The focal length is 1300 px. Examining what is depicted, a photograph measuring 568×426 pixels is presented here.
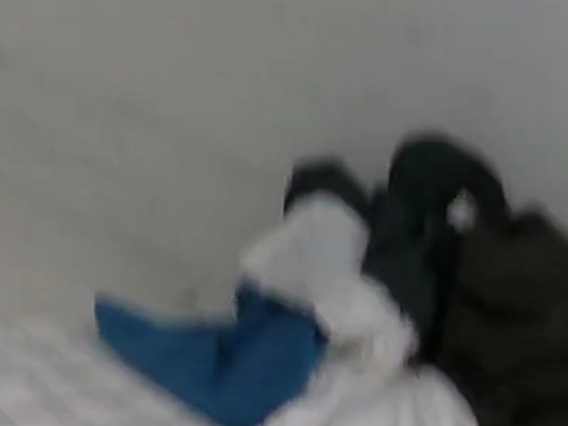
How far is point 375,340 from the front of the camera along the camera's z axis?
2.904ft

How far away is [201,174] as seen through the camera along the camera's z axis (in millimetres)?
1191

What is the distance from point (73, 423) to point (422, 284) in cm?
25.1

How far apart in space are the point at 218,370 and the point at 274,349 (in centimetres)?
8.7

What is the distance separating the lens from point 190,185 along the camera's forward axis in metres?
1.21

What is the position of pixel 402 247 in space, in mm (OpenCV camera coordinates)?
(84, 25, 940)

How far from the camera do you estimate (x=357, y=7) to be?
102.1 cm

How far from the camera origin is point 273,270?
964mm

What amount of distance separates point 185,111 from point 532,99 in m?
0.38

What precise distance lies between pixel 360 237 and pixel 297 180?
83 millimetres

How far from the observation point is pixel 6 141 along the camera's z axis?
1390 mm

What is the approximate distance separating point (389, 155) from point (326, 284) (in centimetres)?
14.7

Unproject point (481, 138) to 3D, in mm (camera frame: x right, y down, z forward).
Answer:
(144, -56, 956)

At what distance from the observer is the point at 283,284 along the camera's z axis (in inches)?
37.27

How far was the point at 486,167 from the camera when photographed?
3.127ft

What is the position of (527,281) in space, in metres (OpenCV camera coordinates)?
(0.160, 0.046, 0.855)

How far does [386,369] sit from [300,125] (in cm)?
27.9

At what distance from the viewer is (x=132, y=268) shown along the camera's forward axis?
1.22 m
